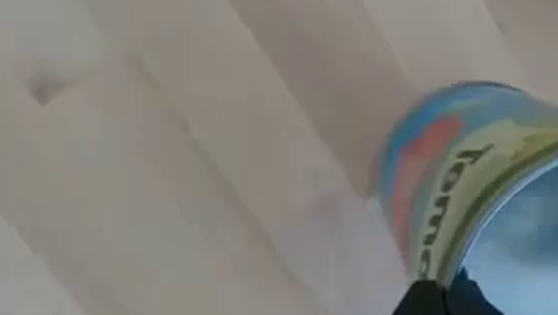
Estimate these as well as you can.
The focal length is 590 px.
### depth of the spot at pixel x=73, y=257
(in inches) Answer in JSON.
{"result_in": 11.5}

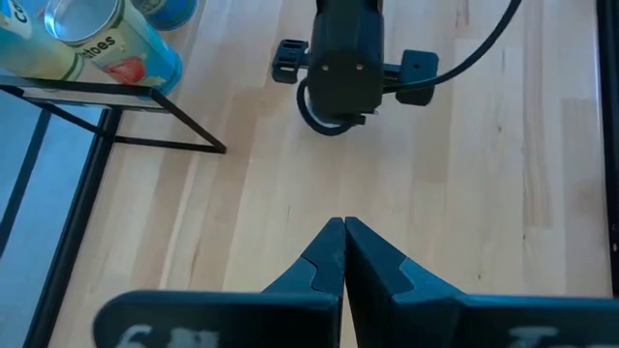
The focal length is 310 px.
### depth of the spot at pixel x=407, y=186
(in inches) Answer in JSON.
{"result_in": 16.7}

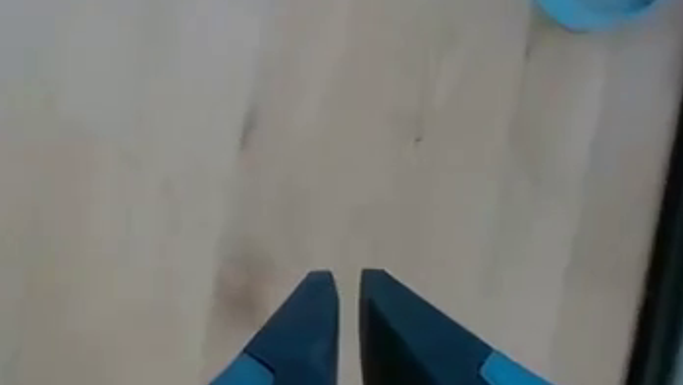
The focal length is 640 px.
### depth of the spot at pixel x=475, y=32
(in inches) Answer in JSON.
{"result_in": 13.6}

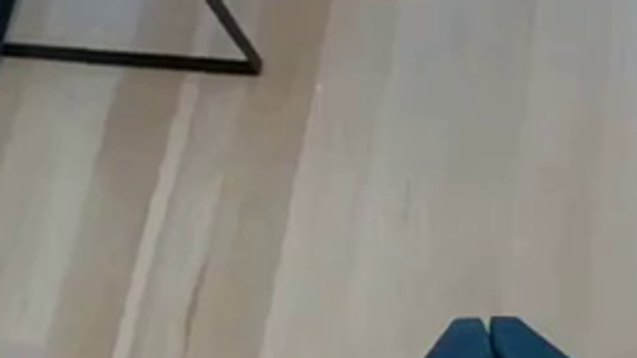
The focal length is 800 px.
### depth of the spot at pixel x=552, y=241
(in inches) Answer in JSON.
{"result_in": 18.3}

